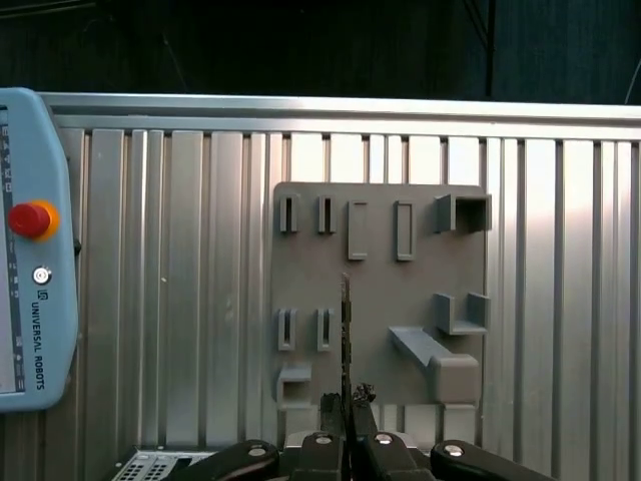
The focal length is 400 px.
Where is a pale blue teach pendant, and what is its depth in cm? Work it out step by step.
Location: (29, 281)
Edges: (39, 95), (39, 409)
Span in pixels = 409 − 95 = 314 px
Actual span ≈ 28.6 cm
Depth = focal length × actual span / span in pixels = 400 × 28.6 / 314 = 36.4 cm
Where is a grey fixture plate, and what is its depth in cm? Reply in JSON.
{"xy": [381, 291], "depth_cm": 39.0}
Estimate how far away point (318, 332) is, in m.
0.365
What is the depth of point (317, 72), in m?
1.208
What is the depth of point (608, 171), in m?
0.403
